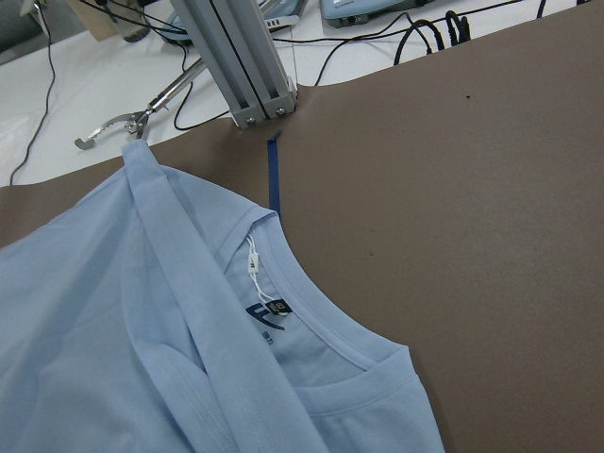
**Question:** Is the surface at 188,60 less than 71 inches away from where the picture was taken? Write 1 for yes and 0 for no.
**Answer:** 1

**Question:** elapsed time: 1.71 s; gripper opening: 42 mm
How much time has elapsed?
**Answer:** 1.71 s

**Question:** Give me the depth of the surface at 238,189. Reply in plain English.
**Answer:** The camera is separated from the surface at 238,189 by 16.2 inches.

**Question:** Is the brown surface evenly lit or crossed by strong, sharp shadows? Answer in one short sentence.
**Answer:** It is lit fairly evenly, with no strong, sharp shadows across it.

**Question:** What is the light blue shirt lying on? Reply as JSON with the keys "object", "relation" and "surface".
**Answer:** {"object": "light blue shirt", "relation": "on", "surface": "brown tabletop covering"}

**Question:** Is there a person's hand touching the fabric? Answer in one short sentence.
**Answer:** No, no hand is touching the fabric.

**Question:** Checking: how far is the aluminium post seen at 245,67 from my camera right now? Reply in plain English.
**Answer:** From the viewpoint of this photo, the aluminium post seen at 245,67 is 15.8 inches away.

